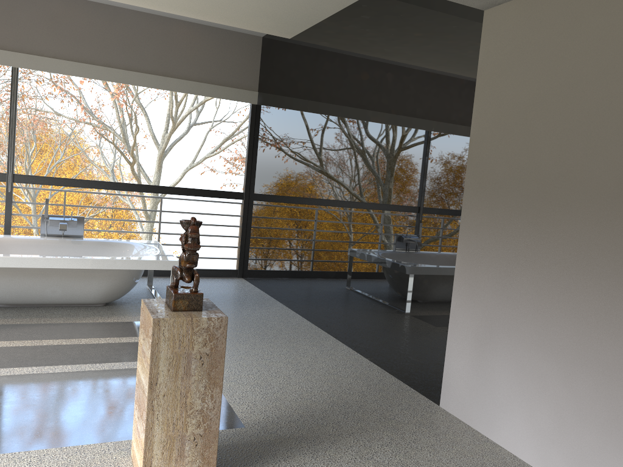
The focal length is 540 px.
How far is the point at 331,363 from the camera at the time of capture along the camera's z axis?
3838 mm

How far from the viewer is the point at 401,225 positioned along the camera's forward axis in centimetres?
368

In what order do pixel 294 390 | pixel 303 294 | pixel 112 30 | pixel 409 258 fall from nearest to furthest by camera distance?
pixel 294 390, pixel 409 258, pixel 303 294, pixel 112 30

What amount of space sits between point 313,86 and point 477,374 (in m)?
3.21

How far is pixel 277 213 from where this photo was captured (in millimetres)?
5831

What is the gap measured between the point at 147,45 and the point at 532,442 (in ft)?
18.0

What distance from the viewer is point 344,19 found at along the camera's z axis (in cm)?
462

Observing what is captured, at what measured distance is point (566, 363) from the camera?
2442mm

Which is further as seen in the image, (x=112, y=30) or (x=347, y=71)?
(x=112, y=30)

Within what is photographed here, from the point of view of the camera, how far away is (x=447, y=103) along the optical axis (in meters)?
3.30

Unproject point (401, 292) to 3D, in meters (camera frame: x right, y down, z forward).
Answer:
(0.61, 0.43, 3.65)

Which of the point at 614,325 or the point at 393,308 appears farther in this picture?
the point at 393,308

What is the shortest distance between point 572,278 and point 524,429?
795 millimetres

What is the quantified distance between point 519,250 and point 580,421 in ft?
2.73

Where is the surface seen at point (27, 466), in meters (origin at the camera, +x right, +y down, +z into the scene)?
(-1.16, 0.97, 2.20)

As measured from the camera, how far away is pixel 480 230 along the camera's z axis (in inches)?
118

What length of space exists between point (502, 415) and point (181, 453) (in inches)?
64.3

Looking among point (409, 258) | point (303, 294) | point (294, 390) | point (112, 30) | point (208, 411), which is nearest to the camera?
point (208, 411)

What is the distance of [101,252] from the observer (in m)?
5.38

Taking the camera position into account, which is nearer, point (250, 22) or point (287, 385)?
point (287, 385)

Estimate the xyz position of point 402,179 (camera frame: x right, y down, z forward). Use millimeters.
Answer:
(624, -333, 3704)

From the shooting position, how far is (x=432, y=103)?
3436 mm

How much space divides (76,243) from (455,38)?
3998 millimetres
